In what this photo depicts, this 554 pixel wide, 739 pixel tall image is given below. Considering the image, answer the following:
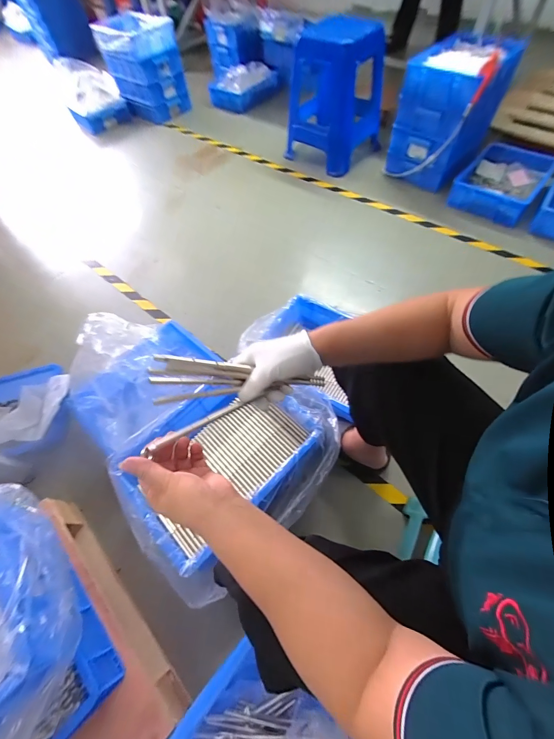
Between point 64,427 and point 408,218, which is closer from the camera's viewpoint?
point 64,427

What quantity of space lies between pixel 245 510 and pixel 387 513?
649mm

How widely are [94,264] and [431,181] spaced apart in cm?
154.2

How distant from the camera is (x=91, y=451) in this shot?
1049 mm

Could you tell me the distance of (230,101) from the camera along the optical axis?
7.198 feet

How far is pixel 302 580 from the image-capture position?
30.0cm

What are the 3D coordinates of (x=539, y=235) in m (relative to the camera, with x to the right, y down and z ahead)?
(0.988, -0.503, 1.165)

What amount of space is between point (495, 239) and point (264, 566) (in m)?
1.45

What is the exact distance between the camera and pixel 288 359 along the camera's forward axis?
0.38m

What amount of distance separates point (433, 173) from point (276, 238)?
730mm

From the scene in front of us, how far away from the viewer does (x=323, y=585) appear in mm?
304

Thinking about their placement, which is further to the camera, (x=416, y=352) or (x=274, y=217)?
(x=274, y=217)

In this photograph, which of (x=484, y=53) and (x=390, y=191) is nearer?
(x=484, y=53)

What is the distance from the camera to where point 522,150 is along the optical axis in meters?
1.27

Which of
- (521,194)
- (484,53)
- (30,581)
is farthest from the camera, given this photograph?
(521,194)

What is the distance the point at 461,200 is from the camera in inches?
50.22

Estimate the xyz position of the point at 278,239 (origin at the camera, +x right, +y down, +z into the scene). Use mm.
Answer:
(6, -664, 1585)

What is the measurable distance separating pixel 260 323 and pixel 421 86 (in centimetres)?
106.7

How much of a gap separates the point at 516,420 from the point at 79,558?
895 mm

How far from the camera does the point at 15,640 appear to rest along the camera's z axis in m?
0.42

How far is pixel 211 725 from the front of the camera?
1.548ft

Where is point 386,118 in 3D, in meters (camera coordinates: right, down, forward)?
(0.520, -1.190, 1.465)

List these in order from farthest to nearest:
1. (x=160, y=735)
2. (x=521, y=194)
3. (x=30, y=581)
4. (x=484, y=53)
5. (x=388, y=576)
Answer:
(x=521, y=194) > (x=484, y=53) > (x=160, y=735) > (x=30, y=581) > (x=388, y=576)
